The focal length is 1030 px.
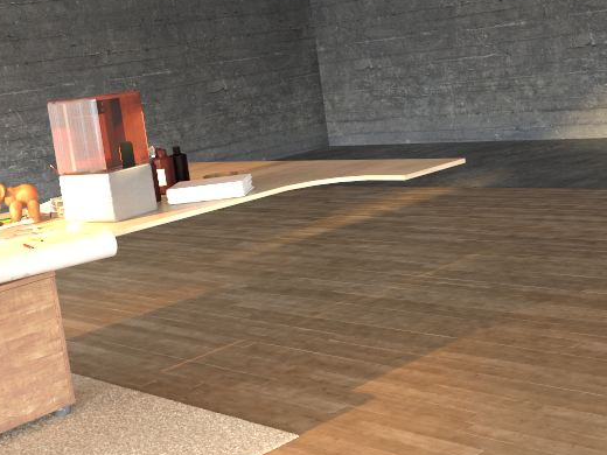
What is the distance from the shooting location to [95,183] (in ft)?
12.2

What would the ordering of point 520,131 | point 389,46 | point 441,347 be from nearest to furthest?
point 441,347
point 520,131
point 389,46

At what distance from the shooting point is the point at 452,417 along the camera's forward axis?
3.46 m

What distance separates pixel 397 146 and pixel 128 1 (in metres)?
3.54

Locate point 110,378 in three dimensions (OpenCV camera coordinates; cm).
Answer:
(-82, 64, 437)

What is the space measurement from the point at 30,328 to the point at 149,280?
94.6 inches

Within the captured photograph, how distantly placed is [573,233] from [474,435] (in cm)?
289

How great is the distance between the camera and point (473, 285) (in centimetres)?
510

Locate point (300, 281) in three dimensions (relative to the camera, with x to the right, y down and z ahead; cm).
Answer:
(-2, 29, 566)

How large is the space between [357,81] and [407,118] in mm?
882

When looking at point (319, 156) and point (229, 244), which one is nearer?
point (229, 244)

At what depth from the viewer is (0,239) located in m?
3.67

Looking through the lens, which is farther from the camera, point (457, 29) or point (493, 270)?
point (457, 29)

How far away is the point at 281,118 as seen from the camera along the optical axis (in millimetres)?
12675

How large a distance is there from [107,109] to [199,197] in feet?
1.83

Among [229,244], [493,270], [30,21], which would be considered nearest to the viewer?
[493,270]

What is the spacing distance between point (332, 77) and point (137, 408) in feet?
31.0

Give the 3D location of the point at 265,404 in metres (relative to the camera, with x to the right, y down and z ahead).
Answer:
(-0.14, 0.64, 3.81)

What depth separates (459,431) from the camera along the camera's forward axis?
3341 millimetres

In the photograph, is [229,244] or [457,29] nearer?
[229,244]

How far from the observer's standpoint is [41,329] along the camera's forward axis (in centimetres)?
383

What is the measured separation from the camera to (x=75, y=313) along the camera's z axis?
5.62m

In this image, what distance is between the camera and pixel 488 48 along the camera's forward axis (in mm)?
11185
